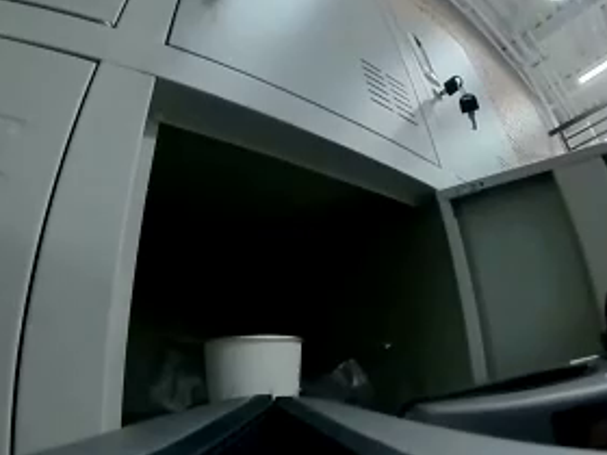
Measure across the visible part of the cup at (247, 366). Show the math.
True size ≈ 6.4 cm
Edge pixels: (207, 370), (300, 363)
Apparent size = √((300 − 207)² + (370 − 363)²) = 93 px
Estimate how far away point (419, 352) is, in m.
0.254
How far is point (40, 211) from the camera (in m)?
0.111
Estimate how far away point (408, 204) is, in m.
0.283
